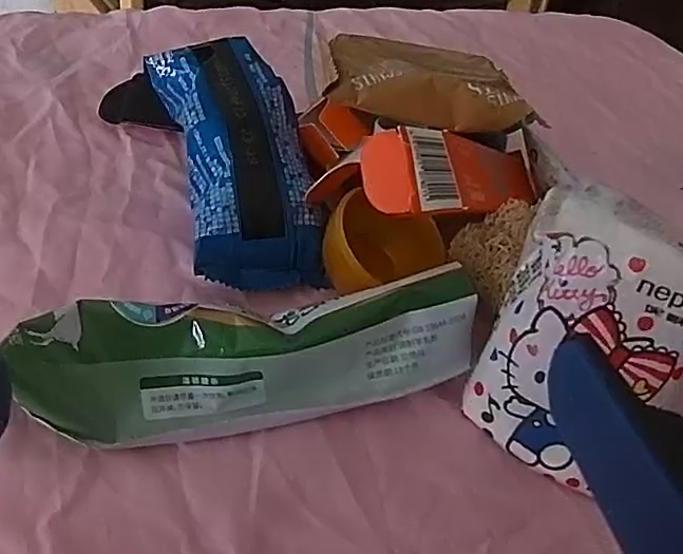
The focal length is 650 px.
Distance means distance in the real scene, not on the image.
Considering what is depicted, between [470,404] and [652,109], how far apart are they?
27.2cm

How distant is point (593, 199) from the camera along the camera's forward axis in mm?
154

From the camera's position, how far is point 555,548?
15.8 centimetres

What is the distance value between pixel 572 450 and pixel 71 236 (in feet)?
0.60

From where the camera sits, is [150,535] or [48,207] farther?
[48,207]

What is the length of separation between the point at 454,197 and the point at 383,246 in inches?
1.44

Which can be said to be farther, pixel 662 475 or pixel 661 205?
pixel 661 205

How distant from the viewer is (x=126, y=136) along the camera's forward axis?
0.27 meters

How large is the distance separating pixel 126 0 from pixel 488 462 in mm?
1009

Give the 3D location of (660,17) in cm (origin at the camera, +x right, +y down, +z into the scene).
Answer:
(100.6, -74.7, 170.3)

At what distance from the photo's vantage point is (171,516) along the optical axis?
0.505 feet

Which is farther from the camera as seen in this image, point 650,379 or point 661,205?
point 661,205

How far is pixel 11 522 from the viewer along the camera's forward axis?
14.2 cm

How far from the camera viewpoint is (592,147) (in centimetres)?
31.7

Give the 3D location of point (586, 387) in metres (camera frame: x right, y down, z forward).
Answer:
(0.041, 0.020, 0.102)

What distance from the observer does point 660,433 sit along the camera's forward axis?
84 mm

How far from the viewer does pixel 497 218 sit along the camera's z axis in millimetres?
197

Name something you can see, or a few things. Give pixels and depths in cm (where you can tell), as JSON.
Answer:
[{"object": "yellow cup", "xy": [377, 250], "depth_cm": 19.9}, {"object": "torn orange box", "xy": [430, 171], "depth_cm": 16.5}, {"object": "blue wrapper", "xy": [245, 166], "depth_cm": 20.4}, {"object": "noodle block", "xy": [488, 250], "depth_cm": 19.6}, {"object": "brown bag", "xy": [424, 87], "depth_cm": 21.3}, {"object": "Hello Kitty tissue pack", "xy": [599, 335]}]
